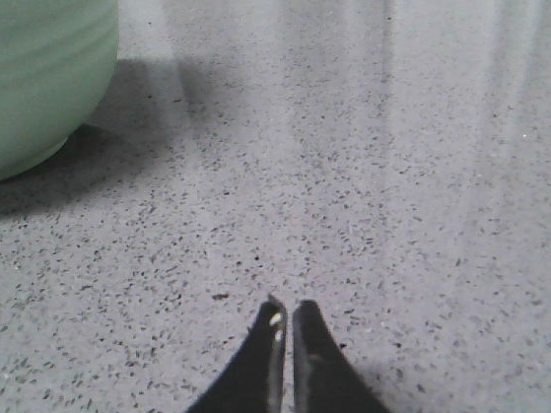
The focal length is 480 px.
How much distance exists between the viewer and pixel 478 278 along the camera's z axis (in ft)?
0.562

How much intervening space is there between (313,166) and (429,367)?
12.0 centimetres

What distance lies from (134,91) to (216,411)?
1.000ft

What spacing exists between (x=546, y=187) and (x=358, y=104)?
118 millimetres

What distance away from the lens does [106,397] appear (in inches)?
5.95

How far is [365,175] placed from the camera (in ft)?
0.752

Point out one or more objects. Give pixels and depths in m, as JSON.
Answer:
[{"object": "bowl", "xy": [30, 65], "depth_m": 0.206}]

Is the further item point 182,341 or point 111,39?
point 111,39

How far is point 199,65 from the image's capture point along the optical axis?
36.9 centimetres

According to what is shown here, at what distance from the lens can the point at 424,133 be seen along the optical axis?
254 mm

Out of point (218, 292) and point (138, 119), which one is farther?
point (138, 119)

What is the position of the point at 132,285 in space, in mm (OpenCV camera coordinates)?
(-55, 30, 189)

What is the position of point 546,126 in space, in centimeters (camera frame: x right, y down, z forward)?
(13.9, -4.1, 24.5)

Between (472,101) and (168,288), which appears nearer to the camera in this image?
(168,288)

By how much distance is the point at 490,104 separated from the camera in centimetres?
27.0

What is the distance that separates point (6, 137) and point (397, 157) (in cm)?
18.2

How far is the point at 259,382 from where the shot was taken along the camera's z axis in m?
0.080

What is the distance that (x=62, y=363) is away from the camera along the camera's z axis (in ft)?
0.537
